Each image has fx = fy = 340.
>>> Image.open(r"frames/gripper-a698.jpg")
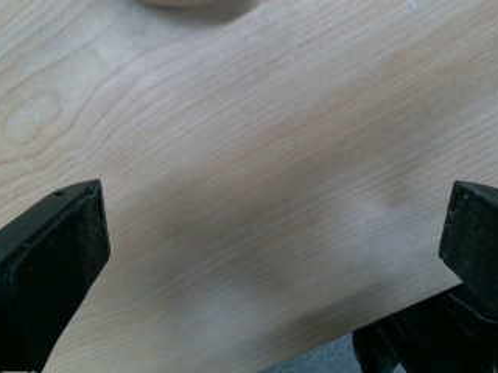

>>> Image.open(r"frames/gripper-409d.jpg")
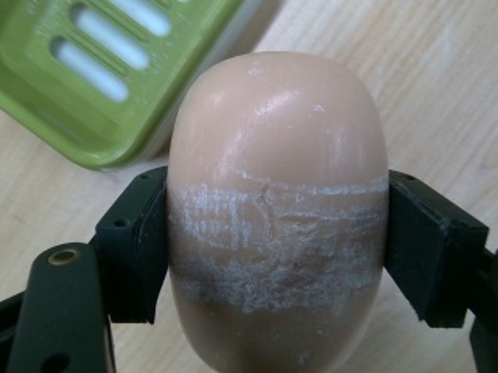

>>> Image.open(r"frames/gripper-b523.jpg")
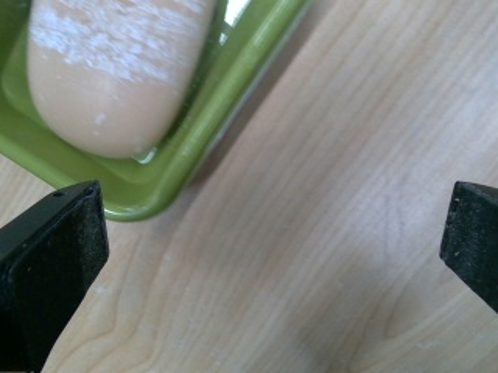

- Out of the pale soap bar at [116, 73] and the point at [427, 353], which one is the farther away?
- The point at [427, 353]
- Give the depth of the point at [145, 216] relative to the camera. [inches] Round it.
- 5in
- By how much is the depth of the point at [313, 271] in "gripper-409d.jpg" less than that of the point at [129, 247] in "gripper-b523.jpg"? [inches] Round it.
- 4in
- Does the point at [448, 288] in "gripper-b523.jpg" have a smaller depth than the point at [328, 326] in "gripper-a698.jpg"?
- Nope
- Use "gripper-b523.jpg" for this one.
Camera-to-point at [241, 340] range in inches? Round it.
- 7in
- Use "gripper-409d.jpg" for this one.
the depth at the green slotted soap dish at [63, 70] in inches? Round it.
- 6in
